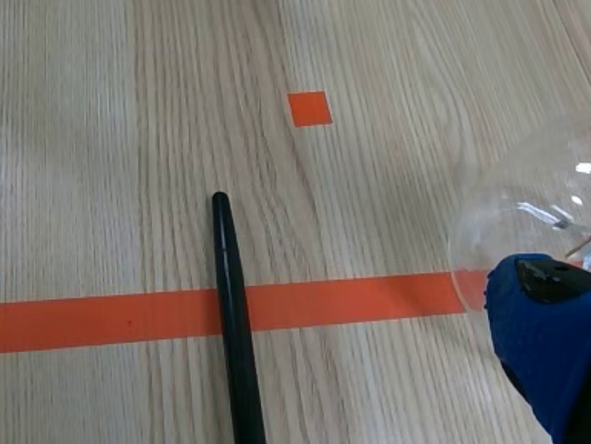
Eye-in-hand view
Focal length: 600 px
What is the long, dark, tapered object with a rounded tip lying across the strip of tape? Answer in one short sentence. It is a smooth black rod.
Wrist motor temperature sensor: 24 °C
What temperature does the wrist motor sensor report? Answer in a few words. 24 °C
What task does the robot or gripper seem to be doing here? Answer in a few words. Possibly handling objects on a table
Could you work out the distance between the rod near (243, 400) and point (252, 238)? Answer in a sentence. In the real scene, the rod near (243, 400) and point (252, 238) are separated by 71 mm, point to point.
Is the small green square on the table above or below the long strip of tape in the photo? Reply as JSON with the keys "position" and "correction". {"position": "above", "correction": "The small square is orange-red, not green."}
